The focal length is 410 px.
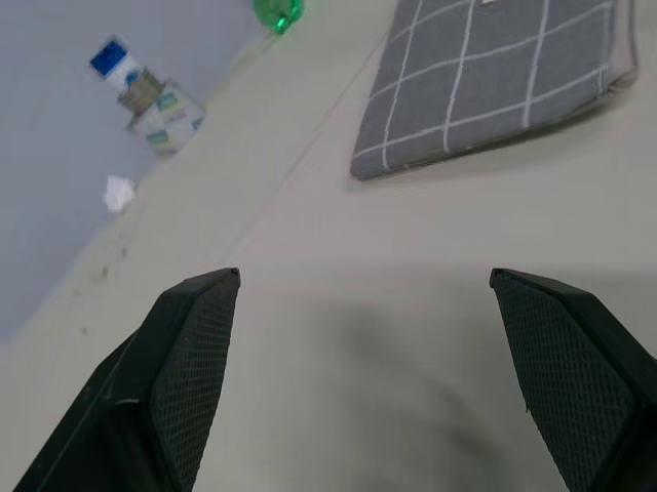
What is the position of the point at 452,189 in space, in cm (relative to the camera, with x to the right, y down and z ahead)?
(5.2, -2.4, 17.1)

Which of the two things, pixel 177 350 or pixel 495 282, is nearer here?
pixel 177 350

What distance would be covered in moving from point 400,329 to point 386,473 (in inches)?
1.76

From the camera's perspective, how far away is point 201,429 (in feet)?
0.244

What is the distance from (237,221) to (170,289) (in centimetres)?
21.9

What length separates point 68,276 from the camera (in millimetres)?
548

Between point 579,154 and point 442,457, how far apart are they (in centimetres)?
11.2

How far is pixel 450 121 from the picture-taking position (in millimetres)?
182

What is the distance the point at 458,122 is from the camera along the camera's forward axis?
0.178 metres

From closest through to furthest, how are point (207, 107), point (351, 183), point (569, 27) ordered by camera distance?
1. point (569, 27)
2. point (351, 183)
3. point (207, 107)

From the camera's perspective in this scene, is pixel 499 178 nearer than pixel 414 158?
Yes

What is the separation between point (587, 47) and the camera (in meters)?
0.149

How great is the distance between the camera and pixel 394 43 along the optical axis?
0.252 meters

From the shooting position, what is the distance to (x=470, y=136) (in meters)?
0.172

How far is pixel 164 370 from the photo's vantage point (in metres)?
0.060

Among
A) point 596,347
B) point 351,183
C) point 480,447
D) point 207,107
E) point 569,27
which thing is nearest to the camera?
point 596,347

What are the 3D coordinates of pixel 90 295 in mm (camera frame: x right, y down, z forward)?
(-254, 53, 430)

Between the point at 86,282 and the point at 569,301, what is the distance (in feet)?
1.689

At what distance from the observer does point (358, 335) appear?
0.151 metres

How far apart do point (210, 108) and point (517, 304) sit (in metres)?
0.532

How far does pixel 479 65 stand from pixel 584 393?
0.165 metres

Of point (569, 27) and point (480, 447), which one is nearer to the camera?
point (480, 447)

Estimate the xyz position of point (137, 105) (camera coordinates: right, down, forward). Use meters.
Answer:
(-0.235, -0.175, 0.493)
